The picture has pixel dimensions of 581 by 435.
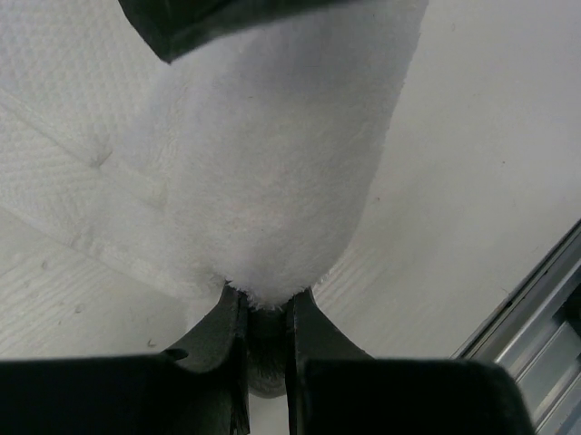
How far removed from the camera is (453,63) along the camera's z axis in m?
0.210

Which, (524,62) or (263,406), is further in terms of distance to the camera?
(524,62)

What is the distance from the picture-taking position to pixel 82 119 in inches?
6.39

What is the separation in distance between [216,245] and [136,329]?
63 millimetres

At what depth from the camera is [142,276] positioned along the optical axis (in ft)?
0.536

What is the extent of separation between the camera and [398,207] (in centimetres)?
19.6

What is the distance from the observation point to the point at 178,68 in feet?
0.530

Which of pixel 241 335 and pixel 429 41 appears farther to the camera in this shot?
pixel 429 41

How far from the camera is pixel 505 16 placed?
8.72 inches

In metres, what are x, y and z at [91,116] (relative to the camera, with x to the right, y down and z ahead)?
(-0.096, -0.049, 0.163)

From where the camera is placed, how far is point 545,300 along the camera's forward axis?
0.212m

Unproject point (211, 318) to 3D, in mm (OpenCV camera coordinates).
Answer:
(-23, 27, 96)

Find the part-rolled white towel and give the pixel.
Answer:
(273, 181)

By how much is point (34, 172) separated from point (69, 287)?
0.177 ft

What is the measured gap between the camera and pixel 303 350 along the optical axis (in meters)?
0.070

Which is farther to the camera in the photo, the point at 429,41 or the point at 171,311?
the point at 429,41

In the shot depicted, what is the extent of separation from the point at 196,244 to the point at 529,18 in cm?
25.1

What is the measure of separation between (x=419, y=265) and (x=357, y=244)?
39 millimetres
